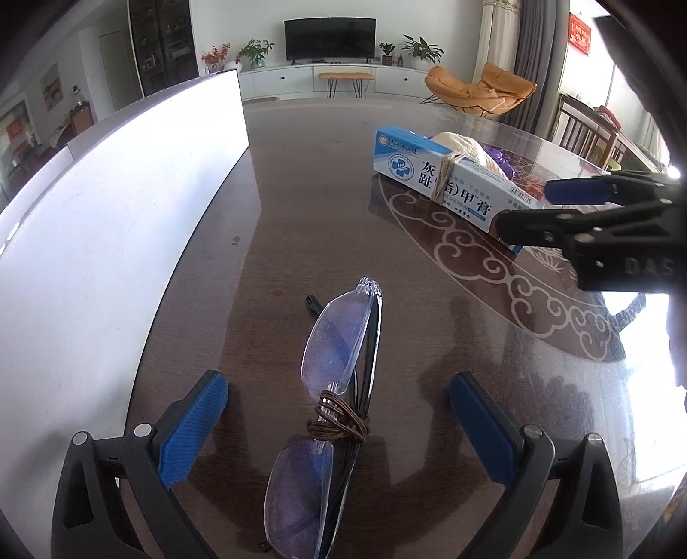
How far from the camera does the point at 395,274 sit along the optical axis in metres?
0.163

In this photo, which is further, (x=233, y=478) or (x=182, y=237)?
(x=182, y=237)

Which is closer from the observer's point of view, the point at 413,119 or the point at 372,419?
the point at 372,419

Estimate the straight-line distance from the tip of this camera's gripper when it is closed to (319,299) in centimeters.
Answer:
4.1

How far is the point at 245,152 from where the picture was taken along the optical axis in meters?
0.271

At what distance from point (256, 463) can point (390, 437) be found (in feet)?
0.210

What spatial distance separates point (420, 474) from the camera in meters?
0.098

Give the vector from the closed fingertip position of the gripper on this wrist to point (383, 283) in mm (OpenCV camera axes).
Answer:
(29, -44, 28)

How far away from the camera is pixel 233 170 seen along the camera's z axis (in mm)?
245

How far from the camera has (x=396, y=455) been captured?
10.4 centimetres

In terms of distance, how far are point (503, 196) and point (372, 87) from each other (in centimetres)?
271.6

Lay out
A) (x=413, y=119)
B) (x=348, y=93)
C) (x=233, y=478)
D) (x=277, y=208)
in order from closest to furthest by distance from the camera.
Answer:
(x=233, y=478) → (x=277, y=208) → (x=413, y=119) → (x=348, y=93)

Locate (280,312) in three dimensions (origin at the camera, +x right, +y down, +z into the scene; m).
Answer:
(-0.031, 0.008, 0.148)

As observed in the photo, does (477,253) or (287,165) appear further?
(287,165)

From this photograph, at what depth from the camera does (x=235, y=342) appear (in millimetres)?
137

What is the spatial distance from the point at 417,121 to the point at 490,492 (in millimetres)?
450

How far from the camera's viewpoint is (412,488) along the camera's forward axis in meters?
0.094

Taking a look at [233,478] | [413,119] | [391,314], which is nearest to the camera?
[233,478]

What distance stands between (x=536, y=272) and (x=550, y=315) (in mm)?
39

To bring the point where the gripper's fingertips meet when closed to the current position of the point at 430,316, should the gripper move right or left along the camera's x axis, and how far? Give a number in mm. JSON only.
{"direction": "right", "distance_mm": 55}

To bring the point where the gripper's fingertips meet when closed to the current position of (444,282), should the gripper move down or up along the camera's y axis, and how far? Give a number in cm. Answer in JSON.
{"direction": "up", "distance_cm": 4.5}

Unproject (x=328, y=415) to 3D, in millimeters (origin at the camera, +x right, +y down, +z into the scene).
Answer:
(-3, 52, 110)

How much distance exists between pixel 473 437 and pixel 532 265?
156mm

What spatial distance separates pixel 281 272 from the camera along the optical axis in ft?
0.537

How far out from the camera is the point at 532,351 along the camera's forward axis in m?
0.129

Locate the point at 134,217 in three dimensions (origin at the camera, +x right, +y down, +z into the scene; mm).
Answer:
(-119, -48, 117)

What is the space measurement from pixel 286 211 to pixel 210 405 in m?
0.153
